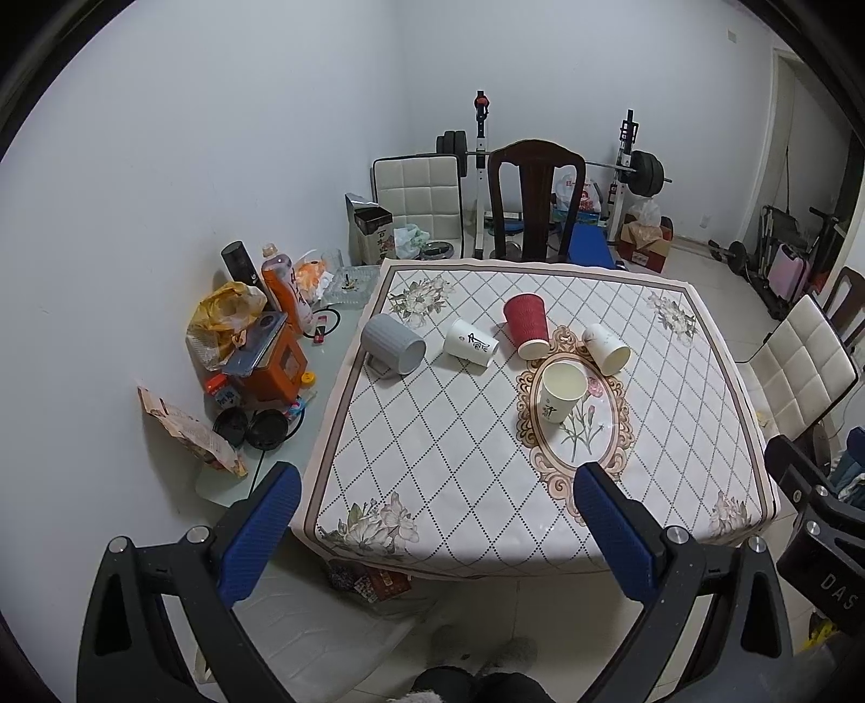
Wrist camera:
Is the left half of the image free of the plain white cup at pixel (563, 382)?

yes

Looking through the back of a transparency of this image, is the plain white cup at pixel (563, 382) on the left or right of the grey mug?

left

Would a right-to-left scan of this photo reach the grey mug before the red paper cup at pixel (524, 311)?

no

